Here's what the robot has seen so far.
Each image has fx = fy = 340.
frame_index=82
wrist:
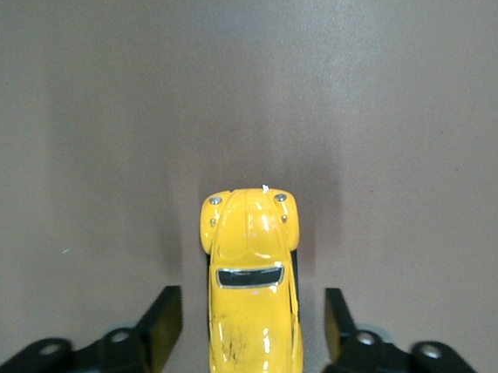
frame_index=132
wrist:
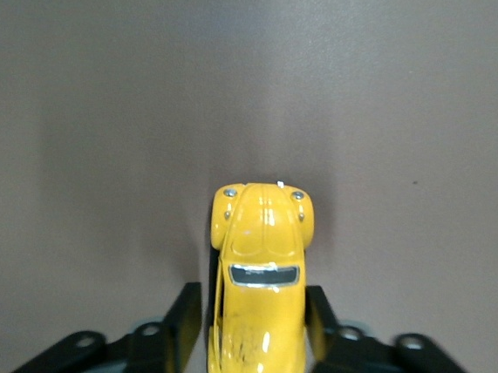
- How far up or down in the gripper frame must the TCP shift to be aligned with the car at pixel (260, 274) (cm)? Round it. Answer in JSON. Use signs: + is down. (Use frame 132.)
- {"down_cm": -3}
